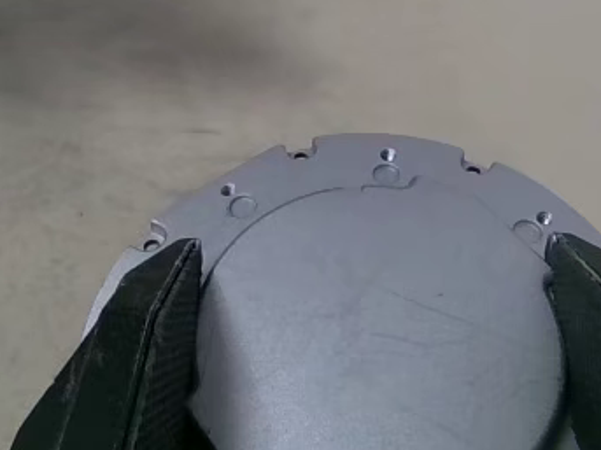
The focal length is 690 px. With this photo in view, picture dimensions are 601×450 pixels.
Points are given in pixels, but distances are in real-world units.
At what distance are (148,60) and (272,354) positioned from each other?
101 millimetres

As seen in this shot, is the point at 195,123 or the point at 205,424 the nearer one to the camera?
the point at 205,424

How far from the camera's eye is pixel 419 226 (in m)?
0.108

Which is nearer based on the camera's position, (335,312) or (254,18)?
(335,312)

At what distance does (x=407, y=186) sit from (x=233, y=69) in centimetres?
7.3

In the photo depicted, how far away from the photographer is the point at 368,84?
0.167m

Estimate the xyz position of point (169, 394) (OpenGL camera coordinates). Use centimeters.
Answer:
(-1.5, -2.0, -8.3)

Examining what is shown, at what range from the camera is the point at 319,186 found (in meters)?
0.114

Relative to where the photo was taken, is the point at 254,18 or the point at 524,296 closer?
the point at 524,296

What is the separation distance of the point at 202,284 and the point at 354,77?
0.083m

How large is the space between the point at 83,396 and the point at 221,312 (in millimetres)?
30

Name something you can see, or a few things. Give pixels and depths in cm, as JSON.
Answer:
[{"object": "round silver-grey metal lid", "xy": [384, 337], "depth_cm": 9.8}]

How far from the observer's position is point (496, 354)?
0.096 m

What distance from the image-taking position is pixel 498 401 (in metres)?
0.092

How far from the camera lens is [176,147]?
15.6cm

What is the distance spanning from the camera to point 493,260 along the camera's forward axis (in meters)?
0.104

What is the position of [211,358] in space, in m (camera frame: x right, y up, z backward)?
(-0.012, -0.018, -0.096)

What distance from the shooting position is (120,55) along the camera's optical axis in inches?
6.78
